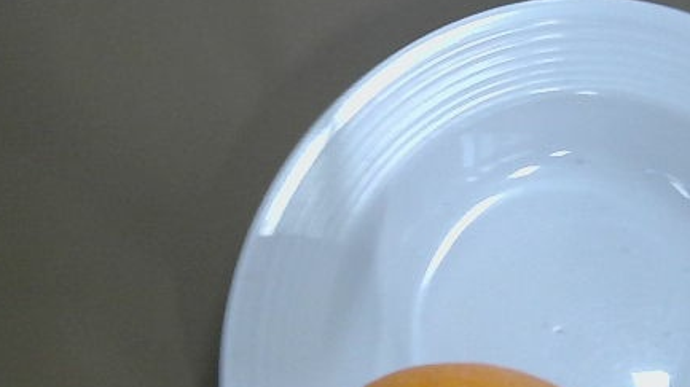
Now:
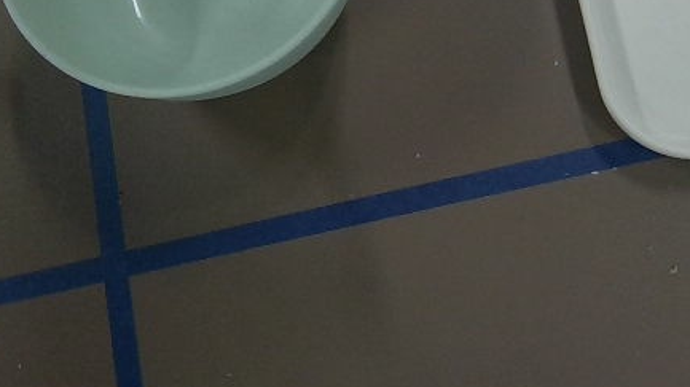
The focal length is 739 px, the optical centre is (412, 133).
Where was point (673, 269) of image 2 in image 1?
out of view
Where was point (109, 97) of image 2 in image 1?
out of view
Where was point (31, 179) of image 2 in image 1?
out of view
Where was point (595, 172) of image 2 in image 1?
out of view
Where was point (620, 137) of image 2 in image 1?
out of view
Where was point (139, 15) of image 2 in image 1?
out of view
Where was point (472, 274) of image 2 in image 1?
out of view
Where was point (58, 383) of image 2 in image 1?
out of view
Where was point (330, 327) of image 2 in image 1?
out of view
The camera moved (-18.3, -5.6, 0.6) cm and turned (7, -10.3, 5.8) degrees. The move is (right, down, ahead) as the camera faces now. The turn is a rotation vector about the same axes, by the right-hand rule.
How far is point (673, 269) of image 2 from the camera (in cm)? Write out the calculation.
Match in image 1: out of view, so can't triangulate
Depth by eye: about 27.3 cm
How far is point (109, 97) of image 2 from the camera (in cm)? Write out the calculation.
Match in image 1: out of view, so can't triangulate
Depth by eye: about 30.6 cm
